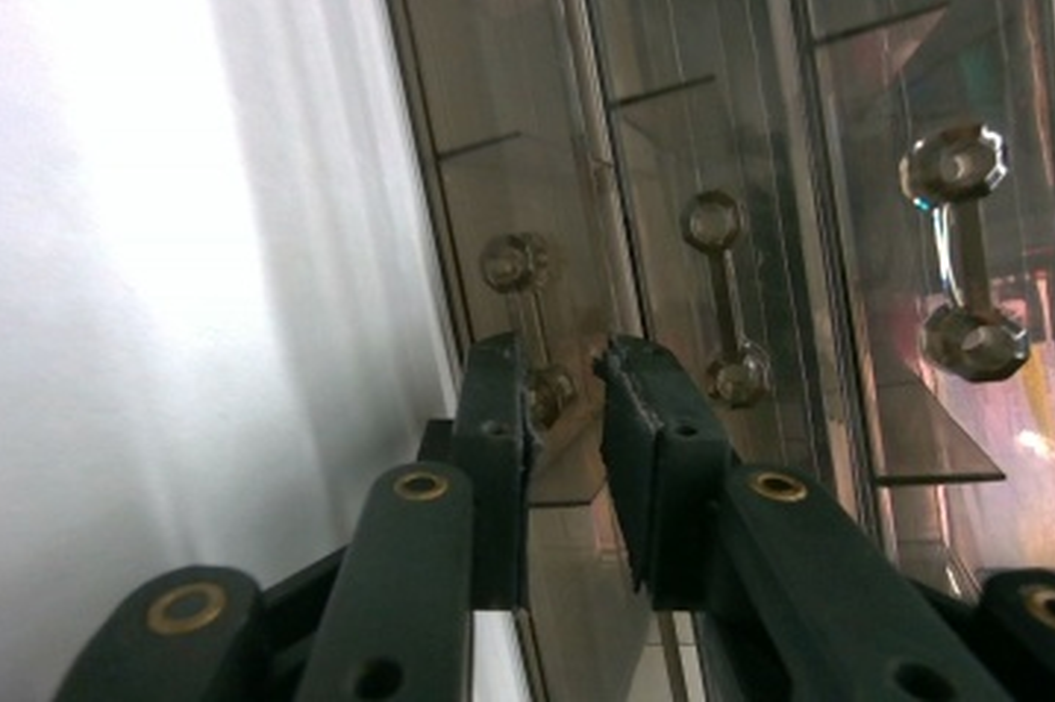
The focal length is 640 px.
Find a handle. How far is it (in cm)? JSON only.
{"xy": [953, 165], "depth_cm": 8.7}
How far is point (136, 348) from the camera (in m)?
0.067
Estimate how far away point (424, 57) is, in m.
0.120
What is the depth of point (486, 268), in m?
0.118
